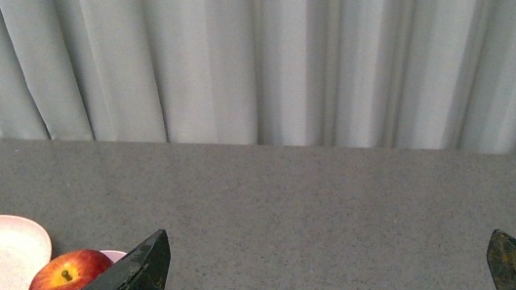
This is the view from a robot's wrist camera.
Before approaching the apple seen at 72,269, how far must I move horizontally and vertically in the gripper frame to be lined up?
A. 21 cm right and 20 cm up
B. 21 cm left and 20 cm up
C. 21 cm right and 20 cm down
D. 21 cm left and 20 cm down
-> D. 21 cm left and 20 cm down
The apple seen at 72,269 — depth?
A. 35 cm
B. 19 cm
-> A. 35 cm
